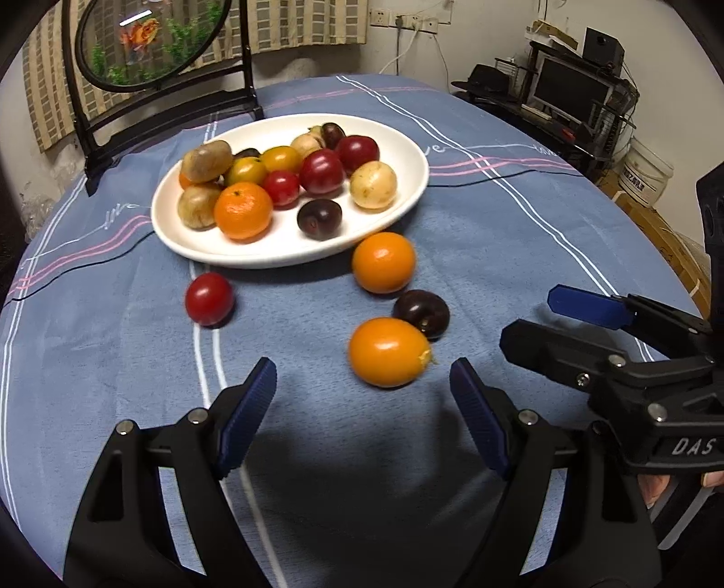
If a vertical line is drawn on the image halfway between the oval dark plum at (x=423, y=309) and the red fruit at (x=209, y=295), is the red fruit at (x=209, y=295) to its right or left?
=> Left
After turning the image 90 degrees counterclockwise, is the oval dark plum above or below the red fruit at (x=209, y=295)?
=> Above
